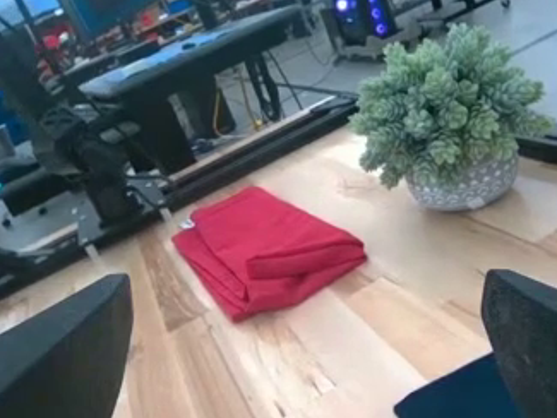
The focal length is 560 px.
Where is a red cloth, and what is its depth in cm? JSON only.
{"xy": [266, 264], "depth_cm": 46.2}
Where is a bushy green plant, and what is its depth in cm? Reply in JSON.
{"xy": [443, 119], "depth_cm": 40.1}
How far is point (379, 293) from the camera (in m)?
0.418
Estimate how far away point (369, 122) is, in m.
0.438
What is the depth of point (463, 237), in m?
0.441
